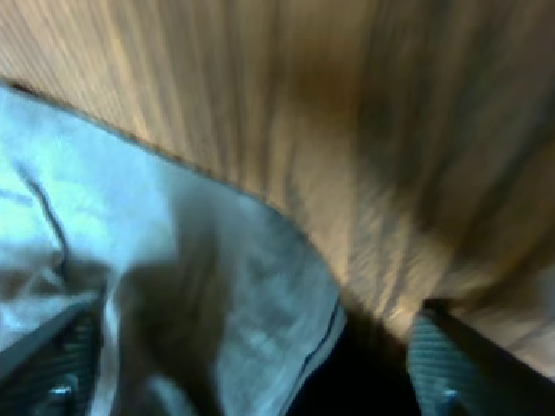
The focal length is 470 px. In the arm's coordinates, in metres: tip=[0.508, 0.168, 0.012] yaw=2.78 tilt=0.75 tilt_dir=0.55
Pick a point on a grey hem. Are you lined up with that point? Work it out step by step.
Grey hem: at (217, 291)
Spot straight below the gripper: (294, 260)
Error right in the picture: about -0.014 m
Error up in the picture: about -0.012 m
Picture right, in the arm's axes = (cos(yaw), sin(yaw)) = (cos(2.78), sin(2.78)) = (-0.935, 0.354)
Picture up, in the arm's axes = (-sin(yaw), cos(yaw)) = (-0.354, -0.935)
Move = error right * picture right + error up * picture up = -0.014 * (-0.935, 0.354) + (-0.012) * (-0.354, -0.935) = (0.017, 0.006) m
New position = tip + move = (0.508, 0.168) + (0.017, 0.006) = (0.525, 0.174) m
Distance to move = sqrt(0.017^2 + 0.006^2) = 0.018 m
Lined up (within 0.02 m)? 0.018 < 0.02, so yes
